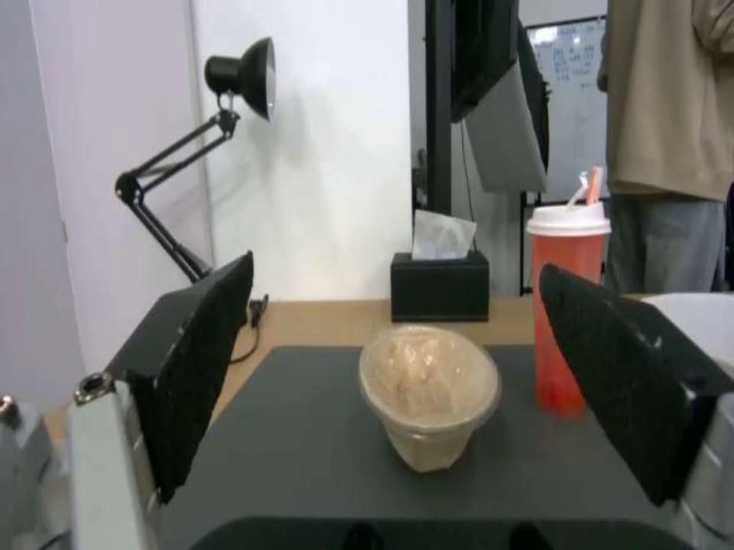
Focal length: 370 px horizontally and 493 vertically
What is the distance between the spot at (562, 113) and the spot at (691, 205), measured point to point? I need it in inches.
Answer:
75.2 inches or so.
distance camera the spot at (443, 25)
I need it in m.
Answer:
Estimated at 0.958 metres.
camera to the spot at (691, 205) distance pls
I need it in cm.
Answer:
It's about 107.8 centimetres away.
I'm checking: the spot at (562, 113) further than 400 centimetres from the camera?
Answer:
no
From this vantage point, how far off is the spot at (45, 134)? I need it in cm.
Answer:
It's about 94.9 centimetres away.
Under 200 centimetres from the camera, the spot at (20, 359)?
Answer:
yes
